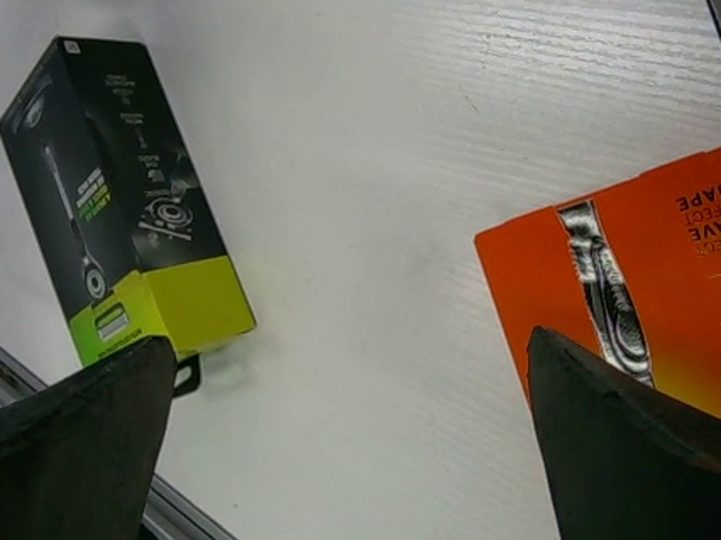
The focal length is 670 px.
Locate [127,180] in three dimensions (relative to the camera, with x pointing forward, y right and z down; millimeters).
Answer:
(341, -118, -46)

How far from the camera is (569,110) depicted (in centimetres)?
23.6

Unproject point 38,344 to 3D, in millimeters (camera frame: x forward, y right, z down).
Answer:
(557, -267, 62)

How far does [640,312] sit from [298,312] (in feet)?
0.60

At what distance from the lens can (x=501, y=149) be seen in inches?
10.09

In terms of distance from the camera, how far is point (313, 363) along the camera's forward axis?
1.132ft

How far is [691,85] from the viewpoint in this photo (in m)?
0.21

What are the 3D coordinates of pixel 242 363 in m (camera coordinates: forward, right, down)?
(0.383, -0.067, 0.053)

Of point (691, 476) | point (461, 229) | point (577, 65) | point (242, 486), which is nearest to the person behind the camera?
point (691, 476)

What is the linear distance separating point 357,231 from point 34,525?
23.1 centimetres

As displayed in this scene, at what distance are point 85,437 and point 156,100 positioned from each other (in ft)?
0.98

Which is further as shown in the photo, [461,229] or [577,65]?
[461,229]

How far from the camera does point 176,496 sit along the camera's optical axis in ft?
1.50

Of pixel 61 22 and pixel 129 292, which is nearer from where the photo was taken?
pixel 129 292

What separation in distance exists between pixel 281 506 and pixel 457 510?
0.12m

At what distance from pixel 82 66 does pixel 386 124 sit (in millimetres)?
170

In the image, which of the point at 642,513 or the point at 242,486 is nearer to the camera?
the point at 642,513

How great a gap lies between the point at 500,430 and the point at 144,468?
0.18m

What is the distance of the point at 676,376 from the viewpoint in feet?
0.67

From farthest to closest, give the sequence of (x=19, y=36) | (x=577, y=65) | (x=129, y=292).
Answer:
1. (x=19, y=36)
2. (x=129, y=292)
3. (x=577, y=65)

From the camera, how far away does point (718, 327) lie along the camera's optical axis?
19.5cm

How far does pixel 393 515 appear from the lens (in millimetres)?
329

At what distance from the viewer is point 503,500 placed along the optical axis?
285 mm
